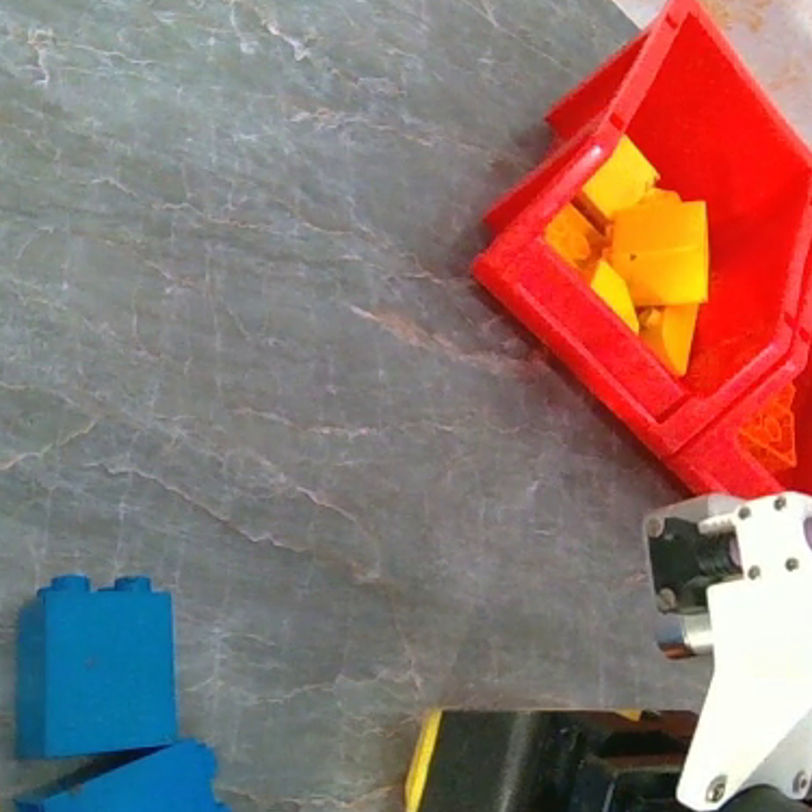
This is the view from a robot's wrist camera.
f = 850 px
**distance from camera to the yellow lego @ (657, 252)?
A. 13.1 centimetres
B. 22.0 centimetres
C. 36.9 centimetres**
C. 36.9 centimetres

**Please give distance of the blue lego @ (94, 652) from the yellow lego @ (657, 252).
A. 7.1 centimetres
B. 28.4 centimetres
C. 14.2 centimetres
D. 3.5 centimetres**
B. 28.4 centimetres

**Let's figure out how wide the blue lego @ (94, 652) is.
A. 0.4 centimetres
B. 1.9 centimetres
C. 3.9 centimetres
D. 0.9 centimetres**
C. 3.9 centimetres

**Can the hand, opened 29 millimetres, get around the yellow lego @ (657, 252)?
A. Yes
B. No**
B. No

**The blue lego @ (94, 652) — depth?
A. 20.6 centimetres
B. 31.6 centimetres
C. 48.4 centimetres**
A. 20.6 centimetres

